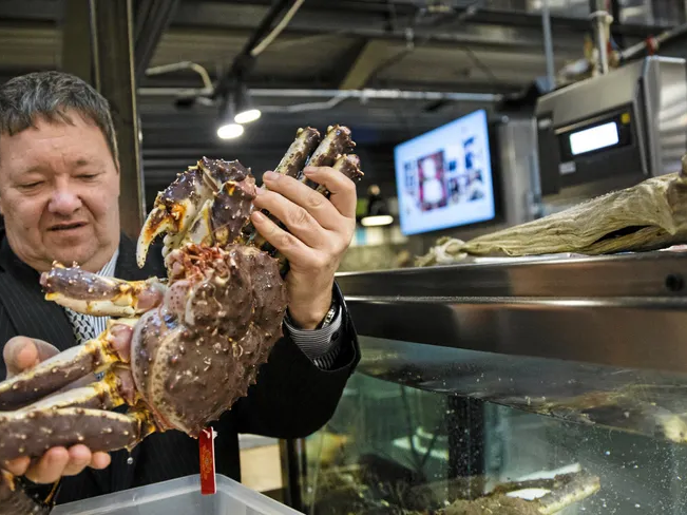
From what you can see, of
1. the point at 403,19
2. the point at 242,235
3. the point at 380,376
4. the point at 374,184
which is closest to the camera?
the point at 242,235

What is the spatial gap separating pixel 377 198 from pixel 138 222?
7073 mm

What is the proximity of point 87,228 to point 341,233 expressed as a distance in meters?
0.58

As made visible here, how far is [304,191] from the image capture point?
36.5 inches

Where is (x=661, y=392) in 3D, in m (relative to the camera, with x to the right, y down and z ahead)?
(0.34, 0.14, 0.74)

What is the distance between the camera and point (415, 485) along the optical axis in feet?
3.97

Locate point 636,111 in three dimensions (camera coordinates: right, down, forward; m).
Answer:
(1.13, -0.56, 2.68)

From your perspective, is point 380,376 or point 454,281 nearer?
point 454,281

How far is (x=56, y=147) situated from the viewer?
1.20m

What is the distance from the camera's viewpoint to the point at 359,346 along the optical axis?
129 cm

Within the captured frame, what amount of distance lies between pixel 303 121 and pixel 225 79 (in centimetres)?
300

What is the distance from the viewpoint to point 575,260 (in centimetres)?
80

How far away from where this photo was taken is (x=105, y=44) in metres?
2.04

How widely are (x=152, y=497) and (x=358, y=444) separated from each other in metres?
0.57

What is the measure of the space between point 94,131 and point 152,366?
2.17 feet

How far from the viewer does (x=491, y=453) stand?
3.53 ft

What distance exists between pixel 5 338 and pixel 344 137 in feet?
2.80

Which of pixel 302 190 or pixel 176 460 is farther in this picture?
pixel 176 460

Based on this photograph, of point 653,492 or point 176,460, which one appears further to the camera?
point 176,460

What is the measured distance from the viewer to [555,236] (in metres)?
0.99

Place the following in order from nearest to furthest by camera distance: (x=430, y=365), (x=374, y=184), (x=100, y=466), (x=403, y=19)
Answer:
(x=100, y=466)
(x=430, y=365)
(x=403, y=19)
(x=374, y=184)

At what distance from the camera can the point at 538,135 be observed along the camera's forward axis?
131 inches

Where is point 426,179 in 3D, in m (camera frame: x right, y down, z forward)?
(0.59, -0.55, 4.85)
